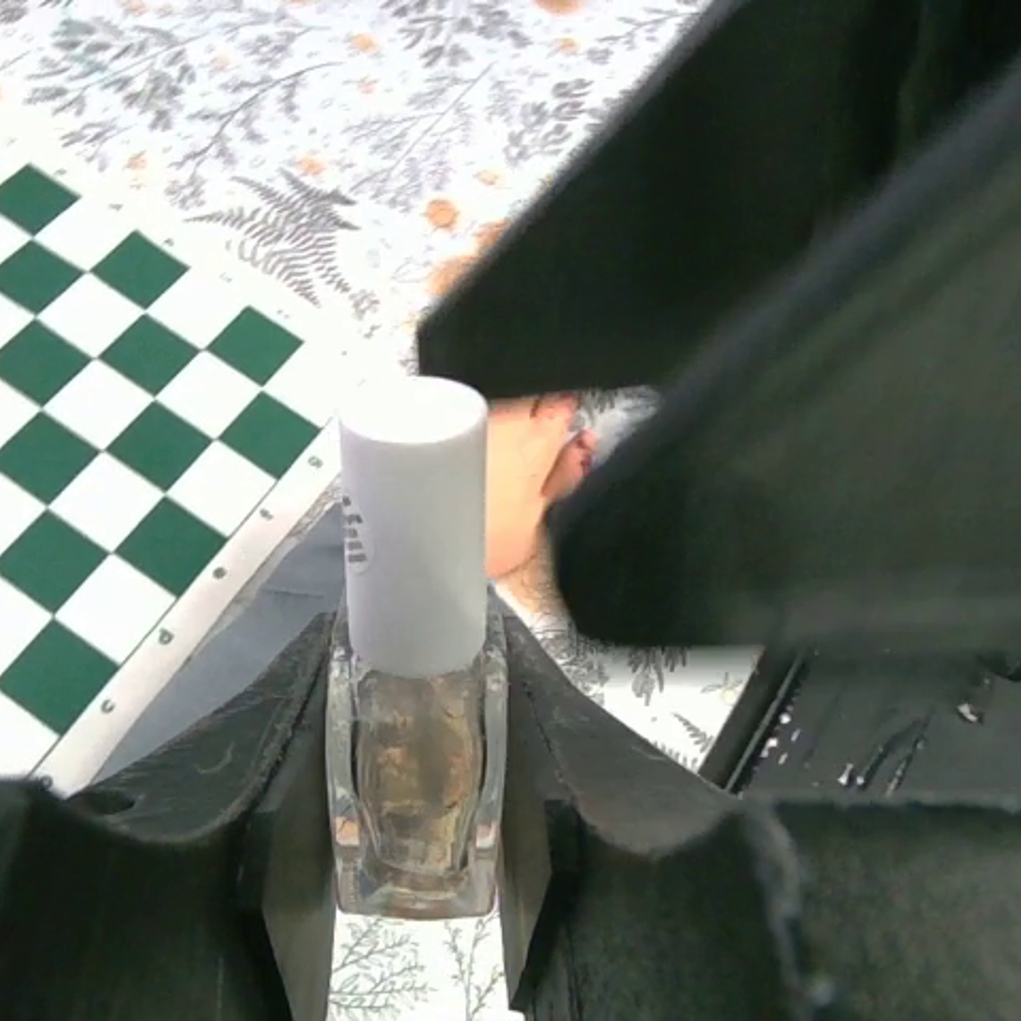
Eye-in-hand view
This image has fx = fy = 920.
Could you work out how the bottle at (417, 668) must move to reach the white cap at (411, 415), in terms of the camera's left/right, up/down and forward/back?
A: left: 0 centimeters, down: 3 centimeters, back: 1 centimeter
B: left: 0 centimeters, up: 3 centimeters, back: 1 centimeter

B

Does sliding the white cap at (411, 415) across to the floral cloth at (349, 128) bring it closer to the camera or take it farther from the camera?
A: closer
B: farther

B

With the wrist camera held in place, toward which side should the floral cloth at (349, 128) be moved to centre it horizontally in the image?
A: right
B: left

A

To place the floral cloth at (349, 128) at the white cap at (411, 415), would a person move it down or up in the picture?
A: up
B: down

B

